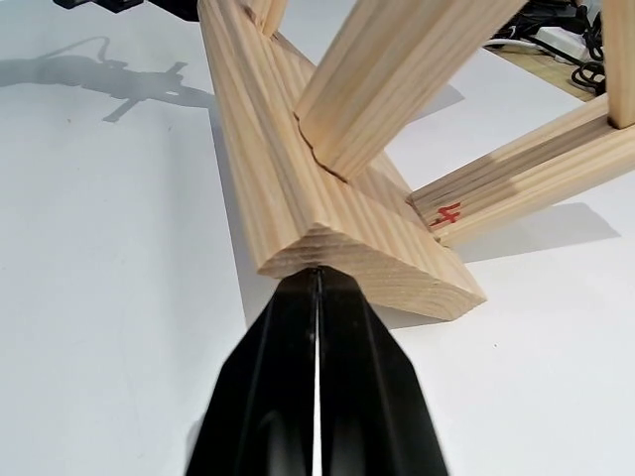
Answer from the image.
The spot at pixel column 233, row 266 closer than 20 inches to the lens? Yes.
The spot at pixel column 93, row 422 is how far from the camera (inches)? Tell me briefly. About 5.4 inches from the camera.
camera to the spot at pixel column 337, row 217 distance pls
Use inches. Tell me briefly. 3.8 inches, roughly.
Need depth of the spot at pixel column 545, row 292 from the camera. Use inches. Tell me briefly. I'd say 7.8 inches.
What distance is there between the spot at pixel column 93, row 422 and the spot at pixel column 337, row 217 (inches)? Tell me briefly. The distance is about 5.7 inches.
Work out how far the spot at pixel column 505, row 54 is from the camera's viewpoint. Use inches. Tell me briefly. 18.9 inches from the camera.
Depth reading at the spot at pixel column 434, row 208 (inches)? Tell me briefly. Somewhere near 6.7 inches.
